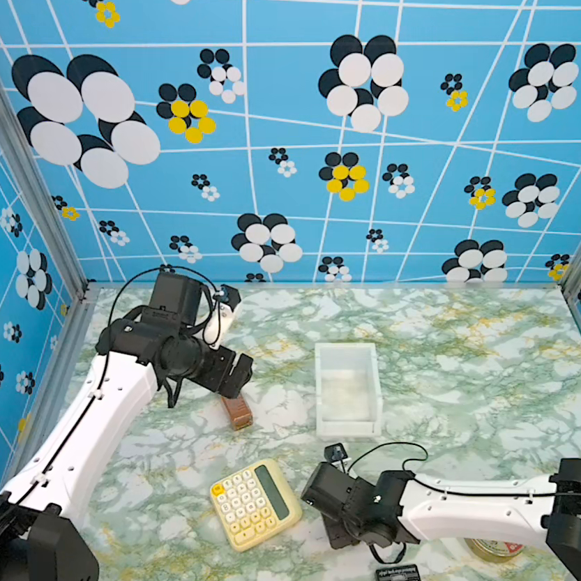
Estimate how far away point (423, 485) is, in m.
0.597
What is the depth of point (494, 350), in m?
1.102
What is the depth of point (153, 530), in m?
0.869
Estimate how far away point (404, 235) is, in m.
1.170
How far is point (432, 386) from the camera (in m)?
1.050
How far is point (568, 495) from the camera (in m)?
0.495
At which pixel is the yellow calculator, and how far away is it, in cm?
(253, 504), 86.9 cm
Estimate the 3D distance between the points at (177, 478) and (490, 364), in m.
0.674
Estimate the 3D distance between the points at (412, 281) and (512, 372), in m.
0.330
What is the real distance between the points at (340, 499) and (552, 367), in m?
0.646
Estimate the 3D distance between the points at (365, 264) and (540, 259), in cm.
40.8
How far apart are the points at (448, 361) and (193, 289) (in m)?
0.642
